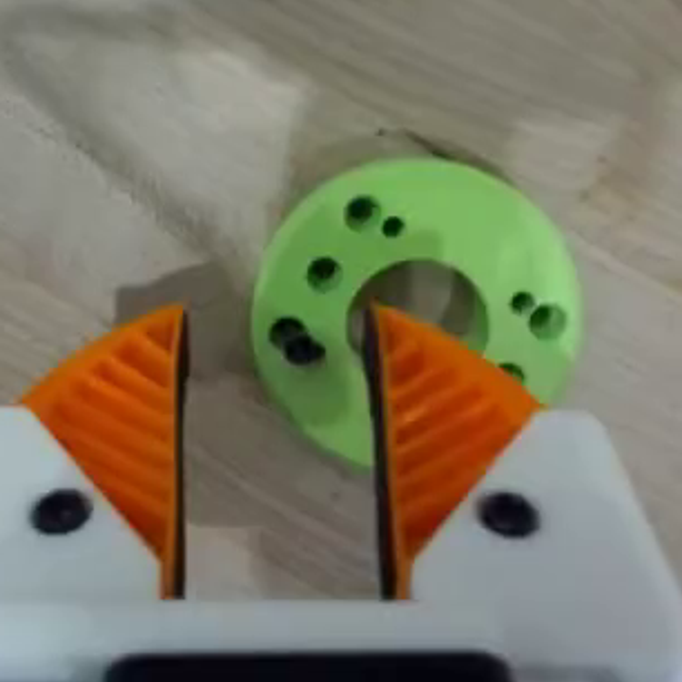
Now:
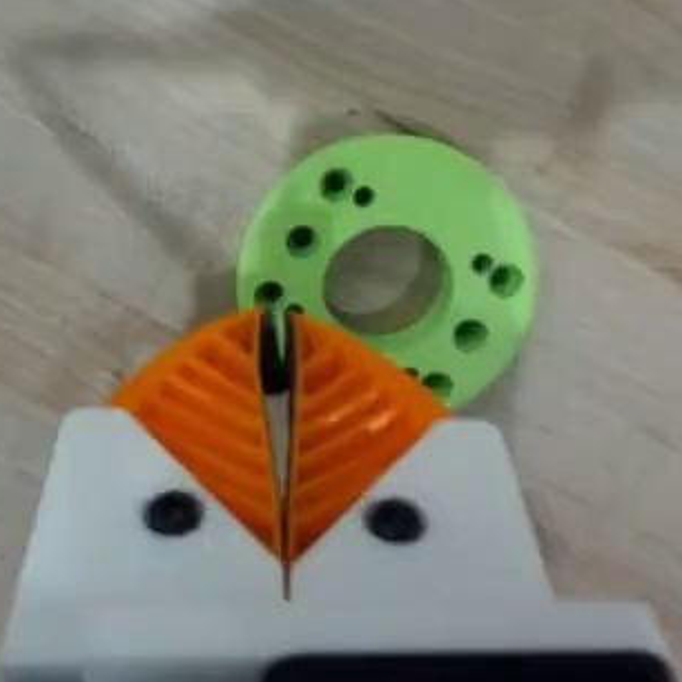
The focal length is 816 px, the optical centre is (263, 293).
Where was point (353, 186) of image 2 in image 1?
[381, 214]
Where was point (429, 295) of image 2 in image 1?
[459, 332]
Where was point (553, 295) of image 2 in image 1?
[598, 335]
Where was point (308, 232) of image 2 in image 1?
[331, 264]
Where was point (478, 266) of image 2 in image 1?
[517, 305]
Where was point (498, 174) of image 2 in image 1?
[539, 203]
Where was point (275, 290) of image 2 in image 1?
[292, 327]
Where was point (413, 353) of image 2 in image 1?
hidden
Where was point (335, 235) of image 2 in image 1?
[360, 267]
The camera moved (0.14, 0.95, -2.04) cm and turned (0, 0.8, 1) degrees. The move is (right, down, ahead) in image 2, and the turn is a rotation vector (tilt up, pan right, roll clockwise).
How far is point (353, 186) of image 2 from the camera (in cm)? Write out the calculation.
In image 1: (381, 214)
Lens distortion: small
Without the rotation = (381, 214) rotated by (0, -0.8, -1) degrees = (368, 212)
Shift in y = 212 - 186 = 26 px
Pixels from centre = 212 - 293 = -81 px
Depth = (focal length * move down - pixels from centre * move ahead) / shift = (816 * 0.95 - (-81) * (-2.04)) / 26 = (775.2 - 165.24) / 26 = 609.96 / 26 = 23.5 cm
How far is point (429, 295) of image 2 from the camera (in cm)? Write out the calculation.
In image 1: (459, 332)
Lens distortion: small
Without the rotation = (459, 332) rotated by (0, -0.8, -1) degrees = (448, 329)
Shift in y = 329 - 295 = 34 px
Pixels from centre = 329 - 293 = 36 px
Depth = (focal length * move down - pixels from centre * move ahead) / shift = (816 * 0.95 - 36 * (-2.04)) / 34 = (775.2 - (-73.44)) / 34 = 848.64 / 34 = 25.0 cm
